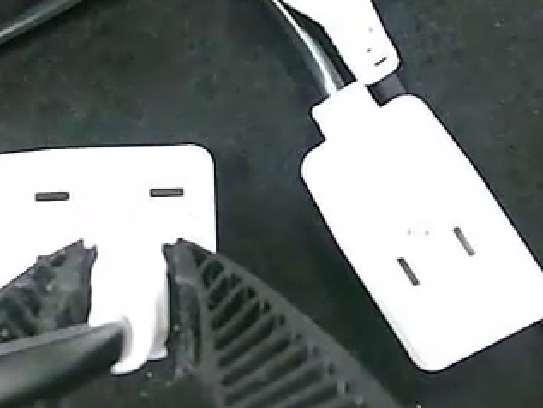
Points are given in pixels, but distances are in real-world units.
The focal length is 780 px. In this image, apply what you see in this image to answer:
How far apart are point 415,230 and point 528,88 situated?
0.049 meters

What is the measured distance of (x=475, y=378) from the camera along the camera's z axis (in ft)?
0.606

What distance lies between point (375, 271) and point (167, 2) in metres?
0.070

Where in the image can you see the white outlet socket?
(77,218)

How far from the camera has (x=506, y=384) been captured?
18.6cm

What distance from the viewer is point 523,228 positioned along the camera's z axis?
0.183 m

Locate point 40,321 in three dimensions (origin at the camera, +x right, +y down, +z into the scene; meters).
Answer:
(-0.032, 0.016, 0.105)

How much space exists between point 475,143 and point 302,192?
0.132 ft

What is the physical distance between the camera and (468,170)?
6.13 inches

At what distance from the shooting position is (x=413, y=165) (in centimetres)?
15.4

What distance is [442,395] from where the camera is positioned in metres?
0.184

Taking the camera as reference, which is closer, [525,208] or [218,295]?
[218,295]

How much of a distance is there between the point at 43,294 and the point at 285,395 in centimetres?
3.8

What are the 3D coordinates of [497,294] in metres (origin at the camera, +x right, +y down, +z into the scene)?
(0.043, 0.017, 0.157)

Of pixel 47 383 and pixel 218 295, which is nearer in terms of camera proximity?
pixel 47 383

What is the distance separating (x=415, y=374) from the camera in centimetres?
18.2

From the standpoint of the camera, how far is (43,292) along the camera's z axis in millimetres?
111

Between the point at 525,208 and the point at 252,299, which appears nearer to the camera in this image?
the point at 252,299
